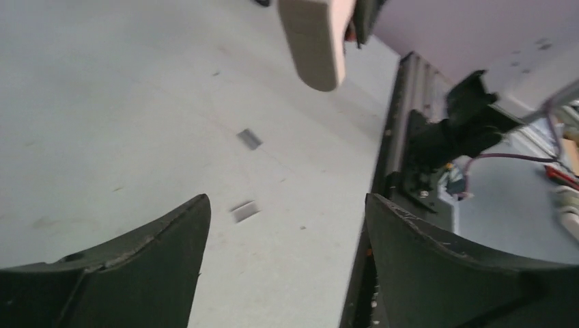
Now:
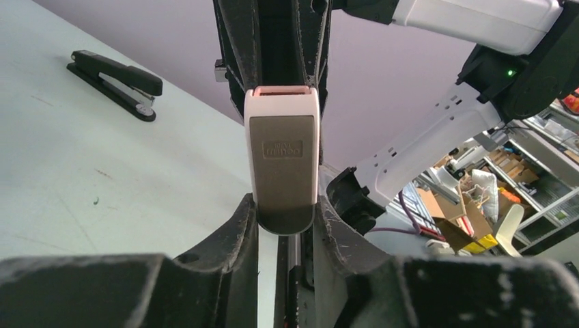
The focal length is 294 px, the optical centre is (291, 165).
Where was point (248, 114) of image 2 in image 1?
moved
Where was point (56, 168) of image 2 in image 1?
[185, 39]
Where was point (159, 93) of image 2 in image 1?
out of view
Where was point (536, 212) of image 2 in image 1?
out of view
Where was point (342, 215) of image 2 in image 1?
[459, 126]
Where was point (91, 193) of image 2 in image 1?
[212, 65]
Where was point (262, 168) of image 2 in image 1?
moved
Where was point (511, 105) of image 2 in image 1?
moved
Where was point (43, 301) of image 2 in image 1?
on the gripper
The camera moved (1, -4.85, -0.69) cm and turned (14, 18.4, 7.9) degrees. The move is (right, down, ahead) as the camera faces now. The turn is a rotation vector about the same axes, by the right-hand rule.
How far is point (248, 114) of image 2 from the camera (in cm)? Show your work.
In image 1: it moved, so can't triangulate
Depth ≈ 11.1 cm
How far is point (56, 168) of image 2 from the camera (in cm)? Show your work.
In image 1: (185, 39)
Lens distortion: small
Without the rotation = (185, 39) rotated by (-14, -18.4, -7.9) degrees = (58, 126)
Parallax in y = 126 - 168 = -42 px
Pixels from centre = 126 - 165 = -39 px
Depth = (focal length * move down - pixels from centre * move ahead) / parallax = (294 * (-4.85) - (-39) * (-0.69)) / (-42) = (-1425.9 - 26.91) / (-42) = -1452.81 / (-42) = 34.6 cm
